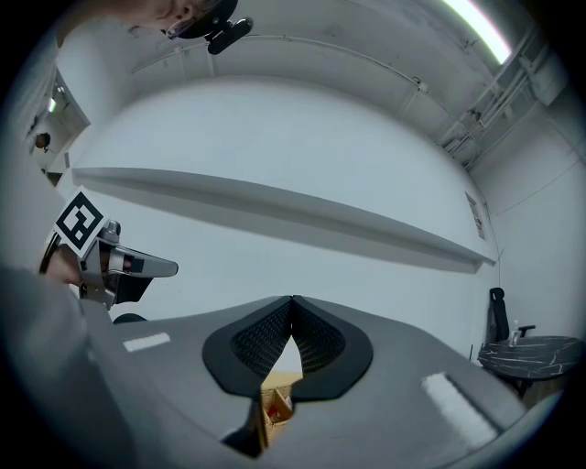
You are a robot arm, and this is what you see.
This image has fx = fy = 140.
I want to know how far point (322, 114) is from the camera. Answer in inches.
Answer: 31.3 inches.
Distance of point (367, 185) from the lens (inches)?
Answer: 23.5 inches.
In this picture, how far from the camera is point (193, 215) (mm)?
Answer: 598 millimetres.
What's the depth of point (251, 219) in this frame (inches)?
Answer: 25.0 inches.
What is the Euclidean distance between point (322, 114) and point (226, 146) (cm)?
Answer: 71.2 centimetres.
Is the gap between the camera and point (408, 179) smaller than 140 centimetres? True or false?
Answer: True.
